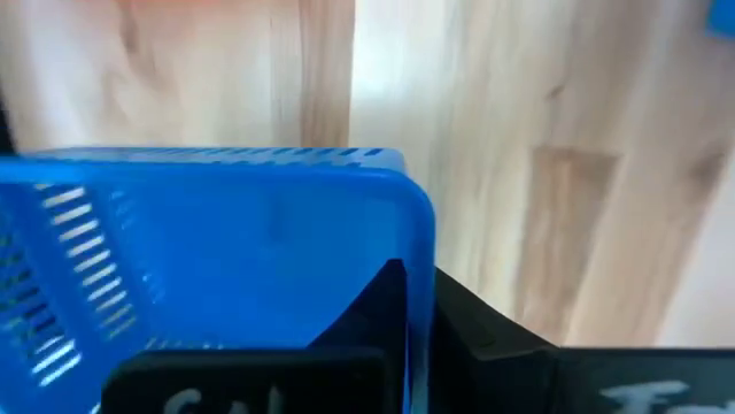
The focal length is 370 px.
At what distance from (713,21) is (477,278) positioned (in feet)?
0.499

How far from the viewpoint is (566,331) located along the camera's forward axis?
209mm

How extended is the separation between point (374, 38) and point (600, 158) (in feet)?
0.402

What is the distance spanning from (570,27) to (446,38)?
0.054 metres

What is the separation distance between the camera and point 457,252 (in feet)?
0.678

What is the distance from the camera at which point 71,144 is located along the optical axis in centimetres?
23.5

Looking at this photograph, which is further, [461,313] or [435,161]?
[435,161]

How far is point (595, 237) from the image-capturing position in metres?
0.189

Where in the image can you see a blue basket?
(219, 265)

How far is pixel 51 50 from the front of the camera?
21.6 centimetres

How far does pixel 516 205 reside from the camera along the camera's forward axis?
0.630 feet

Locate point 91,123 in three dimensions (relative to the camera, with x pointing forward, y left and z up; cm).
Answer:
(22.7, 17.2, 5.4)

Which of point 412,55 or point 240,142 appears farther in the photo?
point 240,142

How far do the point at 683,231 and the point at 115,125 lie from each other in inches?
12.50

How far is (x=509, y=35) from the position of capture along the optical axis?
0.168 meters

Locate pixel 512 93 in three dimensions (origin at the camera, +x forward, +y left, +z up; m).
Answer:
(0.176, -0.067, 0.056)

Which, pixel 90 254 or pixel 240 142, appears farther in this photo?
pixel 240 142

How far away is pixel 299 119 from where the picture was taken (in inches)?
7.90
